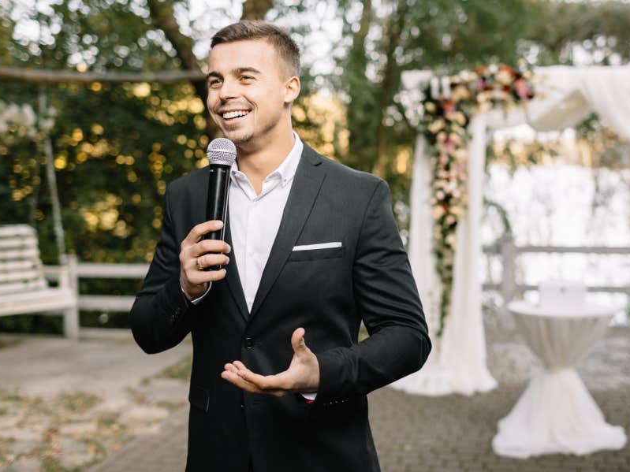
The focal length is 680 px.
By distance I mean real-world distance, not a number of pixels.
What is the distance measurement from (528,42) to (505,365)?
231 inches

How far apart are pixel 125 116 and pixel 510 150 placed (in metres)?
5.47

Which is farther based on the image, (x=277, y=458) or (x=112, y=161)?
(x=112, y=161)

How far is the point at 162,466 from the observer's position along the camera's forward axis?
452cm

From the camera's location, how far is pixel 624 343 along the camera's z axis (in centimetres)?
824

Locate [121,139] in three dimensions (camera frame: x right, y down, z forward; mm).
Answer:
(-2678, -1343, 9505)

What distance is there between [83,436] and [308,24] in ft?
18.6

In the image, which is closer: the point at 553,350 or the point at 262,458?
the point at 262,458

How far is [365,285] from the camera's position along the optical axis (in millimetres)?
1508

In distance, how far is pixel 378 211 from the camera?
1.54 m

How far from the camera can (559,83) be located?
6341 millimetres

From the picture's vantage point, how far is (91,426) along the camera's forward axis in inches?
209

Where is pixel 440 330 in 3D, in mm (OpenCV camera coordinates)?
(1222, 921, 6529)

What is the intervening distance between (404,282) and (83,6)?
25.4ft

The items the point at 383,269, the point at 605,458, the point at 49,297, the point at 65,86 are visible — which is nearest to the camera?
the point at 383,269

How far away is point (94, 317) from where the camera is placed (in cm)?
965

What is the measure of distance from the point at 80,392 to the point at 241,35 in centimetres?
544

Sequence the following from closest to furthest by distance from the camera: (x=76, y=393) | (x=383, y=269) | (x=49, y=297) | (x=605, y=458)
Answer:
(x=383, y=269)
(x=605, y=458)
(x=76, y=393)
(x=49, y=297)

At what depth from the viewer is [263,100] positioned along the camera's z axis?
4.87ft

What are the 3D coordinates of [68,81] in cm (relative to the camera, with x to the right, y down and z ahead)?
(-208, -130, 582)

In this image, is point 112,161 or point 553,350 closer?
point 553,350

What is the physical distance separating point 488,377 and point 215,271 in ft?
18.9

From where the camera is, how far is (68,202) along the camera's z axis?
960 cm
